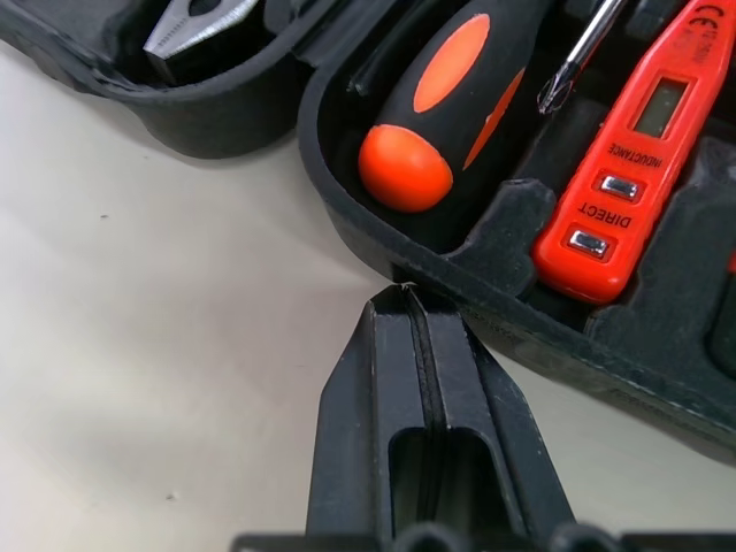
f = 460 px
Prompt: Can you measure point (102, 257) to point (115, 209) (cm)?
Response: approx 1.3cm

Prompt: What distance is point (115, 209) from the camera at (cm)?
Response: About 12.0cm.

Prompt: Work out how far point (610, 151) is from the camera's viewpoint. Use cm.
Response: Somewhere near 9.3cm.

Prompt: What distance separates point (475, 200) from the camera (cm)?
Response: It's 10.4cm away.

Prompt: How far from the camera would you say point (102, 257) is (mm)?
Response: Depth: 116mm.

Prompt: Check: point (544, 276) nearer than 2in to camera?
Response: Nope.

